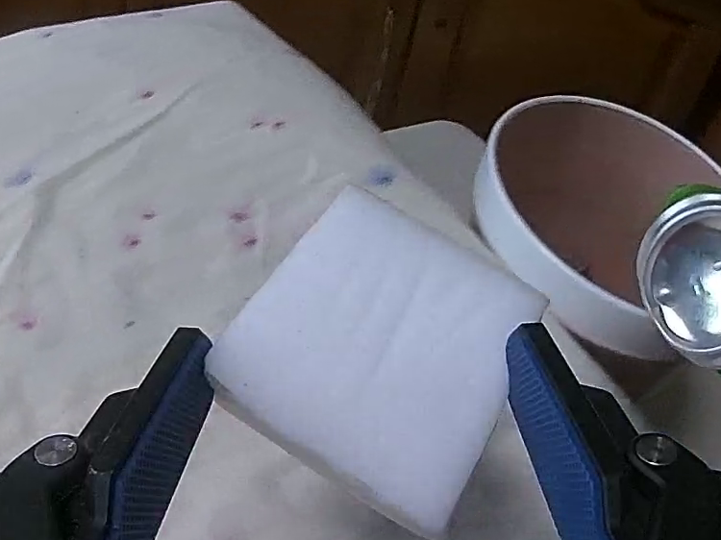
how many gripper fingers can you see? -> two
Please report the distance between the lens and the white bin at pixel 536,258. -> 0.28m
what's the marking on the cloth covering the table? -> scattered pink and blue spots
What's the as-the-crow-flies distance from the white bin at pixel 536,258 to the white foam block at pixel 374,355? -> 0.19m
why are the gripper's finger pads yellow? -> They aren't yellow, the finger pads are blue.
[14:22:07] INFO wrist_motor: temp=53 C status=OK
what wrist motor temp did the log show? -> The log shows the wrist motor at 53 C.
Tell me the width of the white foam block at pixel 374,355 in the real world. -> 0.05m
